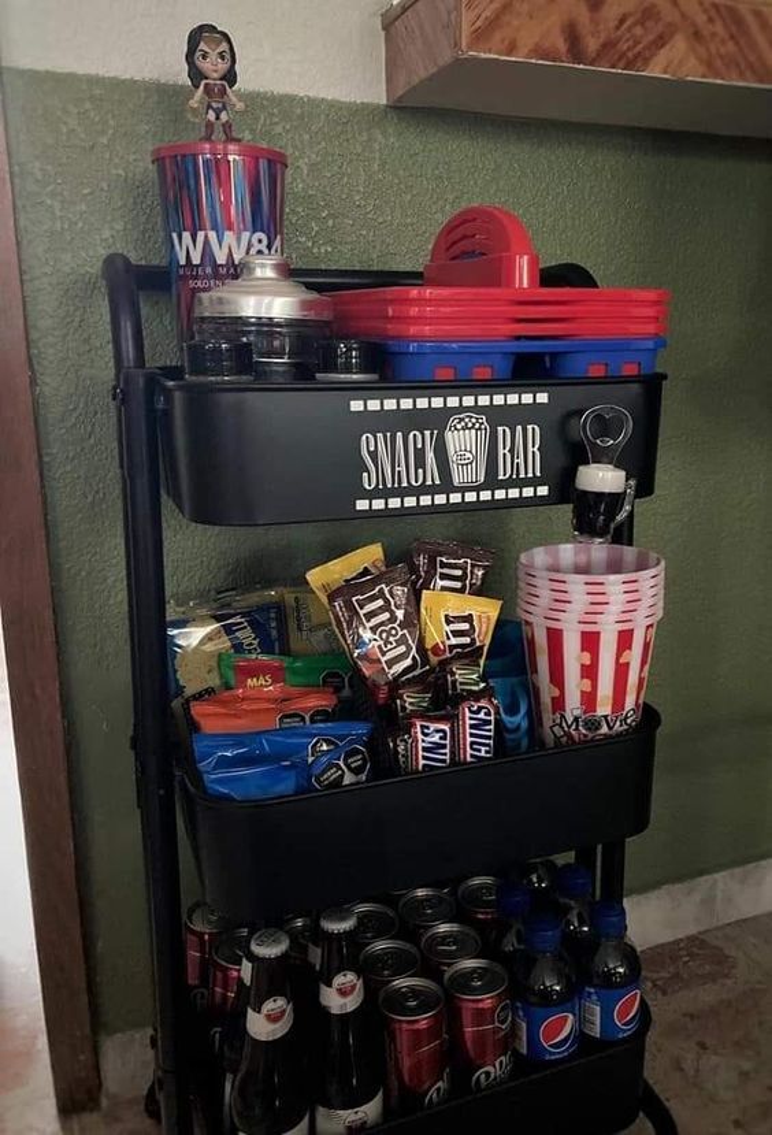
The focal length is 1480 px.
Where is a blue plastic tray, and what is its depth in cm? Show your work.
Location: (519, 359)
Edge pixels: (388, 362), (656, 356)
Size in the image = sqrt((656 - 388)^2 + (362 - 356)^2) = 268 px
Physical size ≈ 22.5 cm
Distance = focal length * physical size / size in the image = 1480 * 22.5 / 268 = 124.3 cm
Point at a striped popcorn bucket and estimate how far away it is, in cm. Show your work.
Location: (589, 641)
Edge pixels: (575, 744), (604, 549)
Size in the image = sqrt((604 - 575)^2 + (744 - 549)^2) = 197 px
Physical size ≈ 16.8 cm
Distance = focal length * physical size / size in the image = 1480 * 16.8 / 197 = 126.2 cm
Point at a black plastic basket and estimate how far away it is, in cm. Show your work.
Location: (383, 445)
Edge pixels: (166, 457), (654, 433)
Size in the image = sqrt((654 - 166)^2 + (457 - 433)^2) = 489 px
Physical size ≈ 39.1 cm
Distance = focal length * physical size / size in the image = 1480 * 39.1 / 489 = 118.3 cm
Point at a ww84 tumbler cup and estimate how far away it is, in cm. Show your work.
Location: (218, 214)
Edge pixels: (179, 340), (240, 143)
Size in the image = sqrt((240 - 179)^2 + (340 - 143)^2) = 206 px
Physical size ≈ 17.4 cm
Distance = focal length * physical size / size in the image = 1480 * 17.4 / 206 = 125.0 cm
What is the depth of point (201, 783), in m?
1.244
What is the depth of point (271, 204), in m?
1.273
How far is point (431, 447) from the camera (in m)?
1.195
